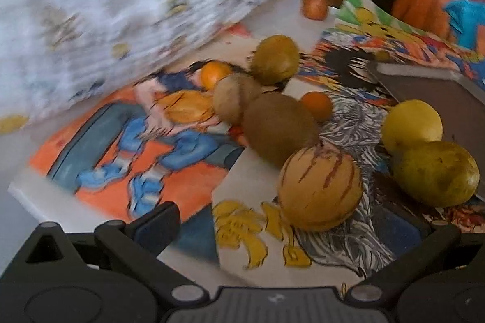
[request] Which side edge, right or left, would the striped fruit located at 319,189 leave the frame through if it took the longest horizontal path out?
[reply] left
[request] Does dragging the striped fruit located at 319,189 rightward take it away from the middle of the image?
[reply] yes
